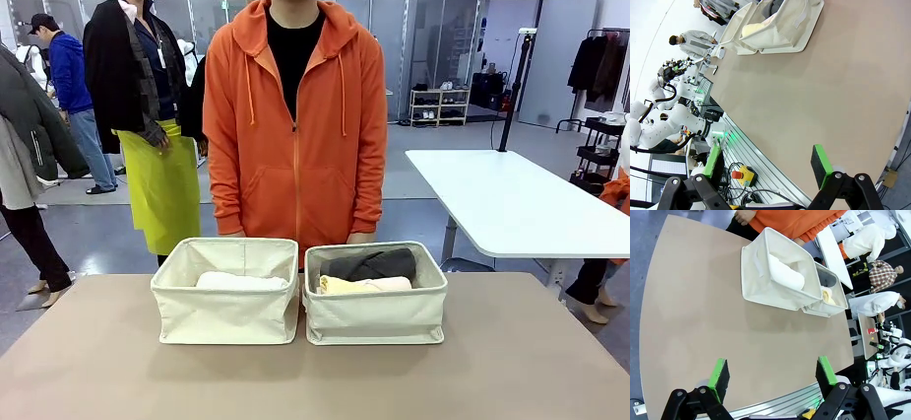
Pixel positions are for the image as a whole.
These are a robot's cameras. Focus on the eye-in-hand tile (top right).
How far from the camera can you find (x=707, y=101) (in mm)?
1931

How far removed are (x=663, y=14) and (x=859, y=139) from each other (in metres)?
5.55

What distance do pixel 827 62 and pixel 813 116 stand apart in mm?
137

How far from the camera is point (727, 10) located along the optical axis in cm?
213.0

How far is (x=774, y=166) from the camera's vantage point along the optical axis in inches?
24.34

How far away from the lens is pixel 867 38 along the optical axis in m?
0.28

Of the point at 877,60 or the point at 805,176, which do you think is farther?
the point at 805,176

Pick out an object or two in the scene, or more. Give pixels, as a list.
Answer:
- pale yellow towel (755,28)

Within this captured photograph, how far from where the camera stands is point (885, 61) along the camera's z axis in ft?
0.79

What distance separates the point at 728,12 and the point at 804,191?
8.534ft

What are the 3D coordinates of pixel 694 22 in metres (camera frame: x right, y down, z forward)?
(-2.411, -2.701, 4.069)

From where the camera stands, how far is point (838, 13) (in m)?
0.36

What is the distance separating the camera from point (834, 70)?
33.9 cm

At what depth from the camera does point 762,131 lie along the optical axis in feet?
1.61

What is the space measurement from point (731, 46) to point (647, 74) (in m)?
4.66

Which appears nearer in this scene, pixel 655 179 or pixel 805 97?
pixel 805 97

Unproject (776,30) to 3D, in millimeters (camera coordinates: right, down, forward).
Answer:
(15, -206, 384)

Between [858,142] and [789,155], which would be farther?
[789,155]
